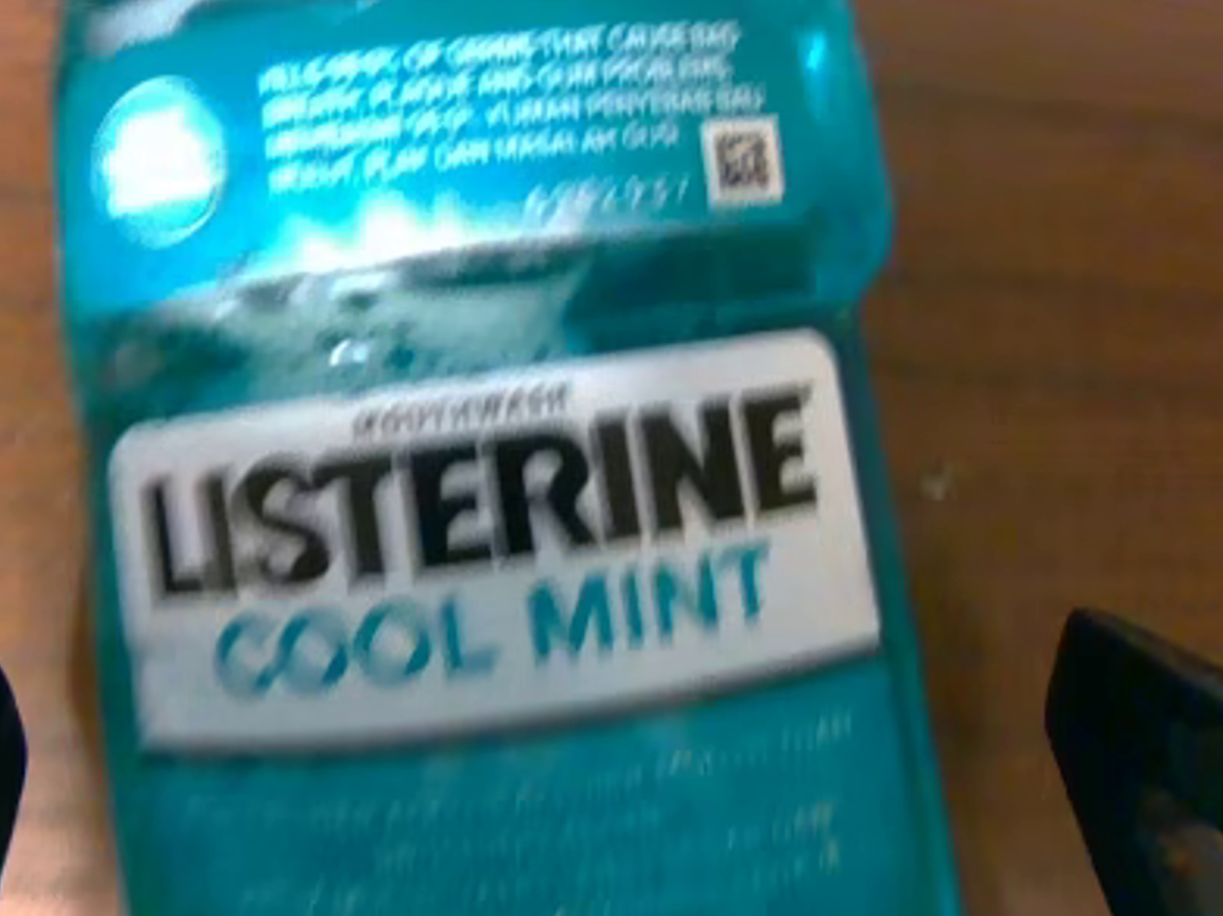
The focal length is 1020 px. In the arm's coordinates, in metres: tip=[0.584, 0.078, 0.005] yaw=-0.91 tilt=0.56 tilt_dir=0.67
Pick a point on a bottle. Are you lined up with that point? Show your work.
Bottle: pixel (477, 207)
Spot straight below the gripper: (505, 713)
Error right in the image ≈ -0.002 m
Error up in the image ≈ 0.042 m
Image right, in the arm's axes = (cos(yaw), sin(yaw)) = (cos(-0.91), sin(-0.91)) = (0.614, -0.790)
Image up, in the arm's axes = (-sin(yaw), cos(yaw)) = (0.790, 0.614)
Move = error right * image right + error up * image up = -0.002 * (0.614, -0.790) + 0.042 * (0.790, 0.614) = (0.032, 0.027) m
New position = tip + move = (0.584, 0.078) + (0.032, 0.027) = (0.616, 0.105) m
Length of the move = sqrt(0.032^2 + 0.027^2) = 0.042 m
Lined up (within 0.02 m)? 0.042 >= 0.02, so no
